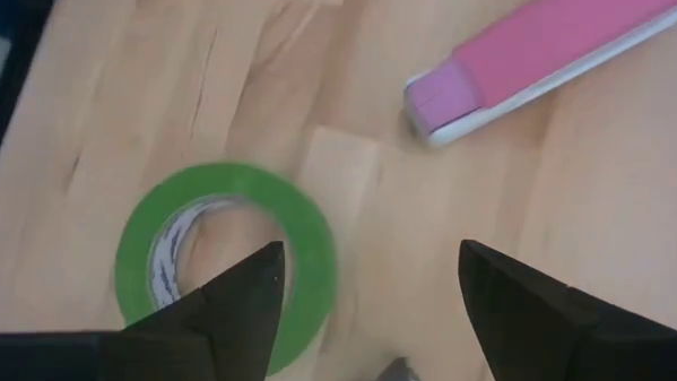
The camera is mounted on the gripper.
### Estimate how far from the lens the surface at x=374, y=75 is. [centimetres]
Roughly 22.7 centimetres

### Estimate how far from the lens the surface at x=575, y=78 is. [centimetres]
Roughly 21.6 centimetres

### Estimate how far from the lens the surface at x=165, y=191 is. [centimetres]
Roughly 20.5 centimetres

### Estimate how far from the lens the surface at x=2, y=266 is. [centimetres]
Roughly 23.3 centimetres

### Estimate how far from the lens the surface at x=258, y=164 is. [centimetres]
Roughly 22.7 centimetres

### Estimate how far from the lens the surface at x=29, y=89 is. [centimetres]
Roughly 24.6 centimetres

